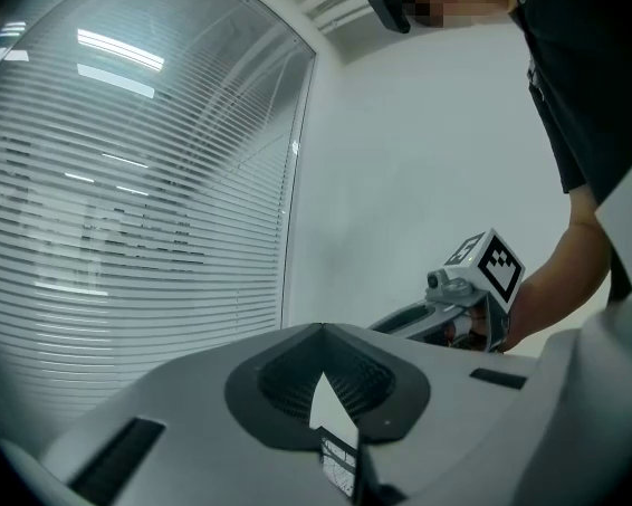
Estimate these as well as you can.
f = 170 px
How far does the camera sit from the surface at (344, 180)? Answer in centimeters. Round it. Close to 60 cm.
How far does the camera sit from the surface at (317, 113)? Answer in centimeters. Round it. Close to 69 cm.
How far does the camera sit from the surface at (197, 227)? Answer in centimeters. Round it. Close to 39 cm.
